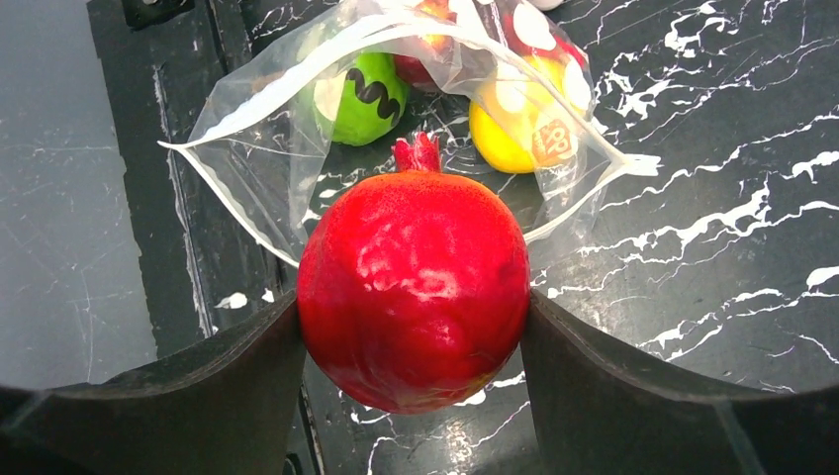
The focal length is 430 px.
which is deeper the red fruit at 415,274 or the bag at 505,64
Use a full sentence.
In this photo, of the red fruit at 415,274 and the bag at 505,64, the more distant one is the bag.
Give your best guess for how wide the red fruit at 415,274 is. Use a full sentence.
Side to side, the width of the red fruit at 415,274 is about 2.8 in.
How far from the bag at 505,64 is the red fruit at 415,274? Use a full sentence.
Measured point to point, the red fruit at 415,274 and the bag at 505,64 are 5.8 in apart.
